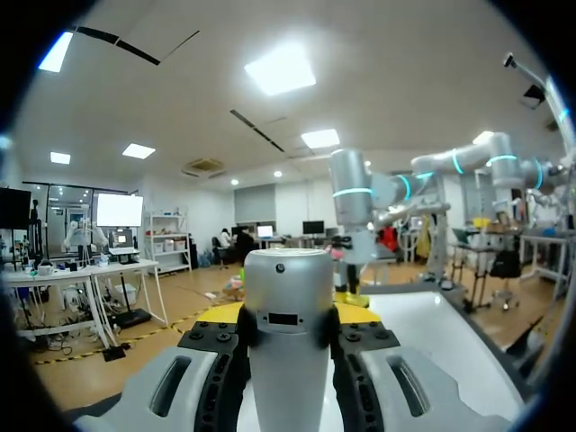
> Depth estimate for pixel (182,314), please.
1.92 m from the camera.
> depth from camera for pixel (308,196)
I'd say 5.23 m.
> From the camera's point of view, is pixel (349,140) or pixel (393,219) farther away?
pixel (349,140)
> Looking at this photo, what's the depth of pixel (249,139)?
3.08 m.
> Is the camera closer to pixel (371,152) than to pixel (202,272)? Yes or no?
Yes
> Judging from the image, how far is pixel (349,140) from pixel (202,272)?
About 4.49 m, straight-line.
